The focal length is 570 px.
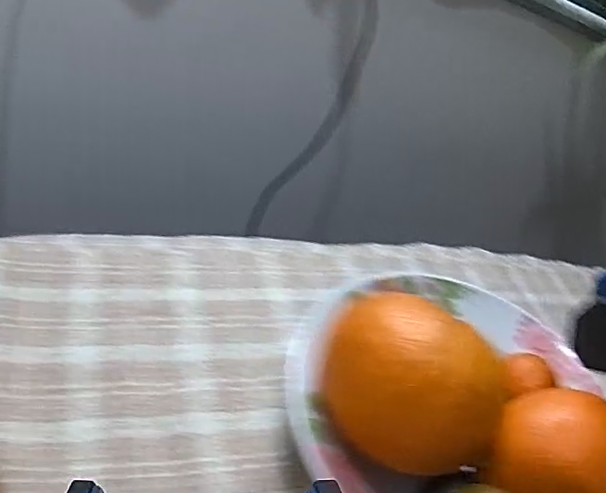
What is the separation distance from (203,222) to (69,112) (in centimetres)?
15.5

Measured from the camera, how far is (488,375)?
0.18 meters

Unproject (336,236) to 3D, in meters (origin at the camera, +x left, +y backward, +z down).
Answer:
(-0.033, -0.555, -0.010)

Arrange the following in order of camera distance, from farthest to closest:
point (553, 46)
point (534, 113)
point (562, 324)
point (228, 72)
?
point (534, 113) → point (553, 46) → point (228, 72) → point (562, 324)

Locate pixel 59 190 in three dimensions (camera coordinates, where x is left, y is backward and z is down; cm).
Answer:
(19.2, -42.5, -5.0)

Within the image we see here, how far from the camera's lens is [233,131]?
0.45 m

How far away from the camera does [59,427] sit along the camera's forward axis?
0.19 meters

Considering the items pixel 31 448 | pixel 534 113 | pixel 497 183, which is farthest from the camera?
pixel 497 183

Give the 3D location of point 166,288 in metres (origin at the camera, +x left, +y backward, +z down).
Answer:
(0.067, -0.273, 0.020)

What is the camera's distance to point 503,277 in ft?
1.27

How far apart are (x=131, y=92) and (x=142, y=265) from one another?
0.584 feet

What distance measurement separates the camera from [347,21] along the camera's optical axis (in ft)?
1.38

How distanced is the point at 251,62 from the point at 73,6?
13.8 centimetres

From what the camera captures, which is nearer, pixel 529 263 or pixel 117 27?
pixel 117 27

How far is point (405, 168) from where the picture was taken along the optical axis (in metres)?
0.53

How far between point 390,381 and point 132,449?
0.10 metres

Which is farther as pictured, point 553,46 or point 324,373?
point 553,46

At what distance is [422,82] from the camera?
1.564 feet

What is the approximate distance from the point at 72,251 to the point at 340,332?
0.511 feet

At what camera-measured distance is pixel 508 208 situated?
0.61 m

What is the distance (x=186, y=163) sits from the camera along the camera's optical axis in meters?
0.45

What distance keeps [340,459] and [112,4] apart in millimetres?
327

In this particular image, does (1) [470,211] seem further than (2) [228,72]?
Yes
